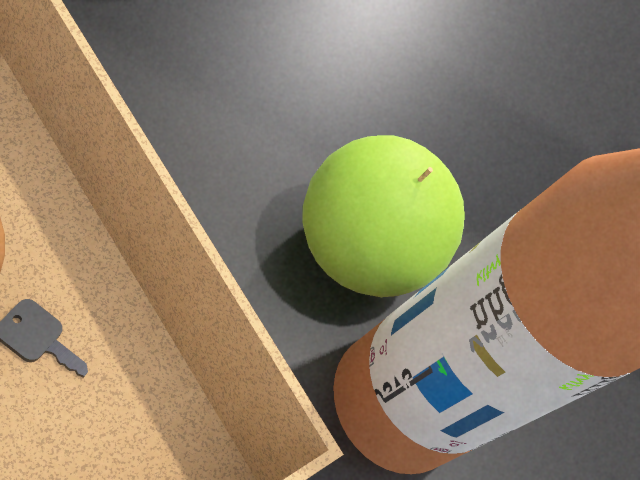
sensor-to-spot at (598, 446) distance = 53.7 centimetres.
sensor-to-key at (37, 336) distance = 42.4 centimetres.
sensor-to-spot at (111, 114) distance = 41.9 centimetres.
